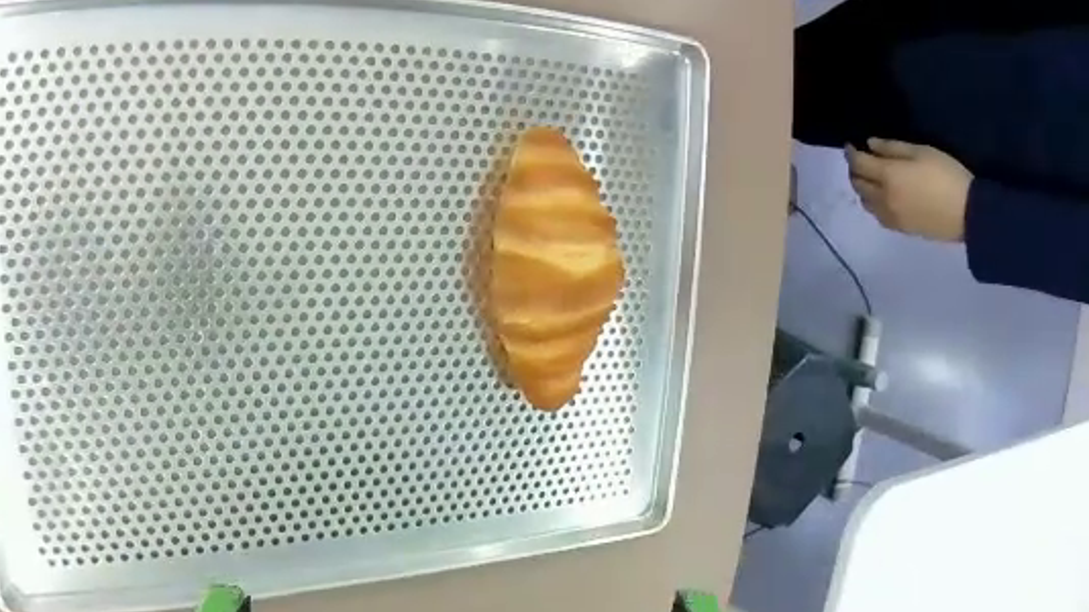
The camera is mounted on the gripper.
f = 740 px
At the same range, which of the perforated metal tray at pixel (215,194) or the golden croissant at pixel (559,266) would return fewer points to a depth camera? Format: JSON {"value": "the golden croissant"}
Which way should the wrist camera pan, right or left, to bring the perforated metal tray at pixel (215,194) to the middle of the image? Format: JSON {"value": "left"}
